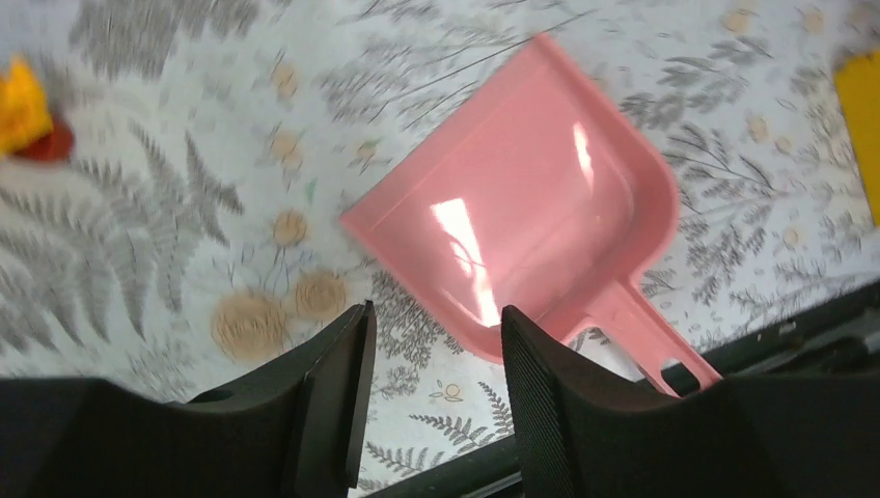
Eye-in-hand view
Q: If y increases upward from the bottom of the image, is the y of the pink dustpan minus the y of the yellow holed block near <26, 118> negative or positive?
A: negative
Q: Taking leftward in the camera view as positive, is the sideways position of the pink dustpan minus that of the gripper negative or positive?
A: negative
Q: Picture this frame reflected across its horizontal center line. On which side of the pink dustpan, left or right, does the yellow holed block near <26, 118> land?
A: left
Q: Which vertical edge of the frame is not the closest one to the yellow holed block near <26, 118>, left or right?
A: right
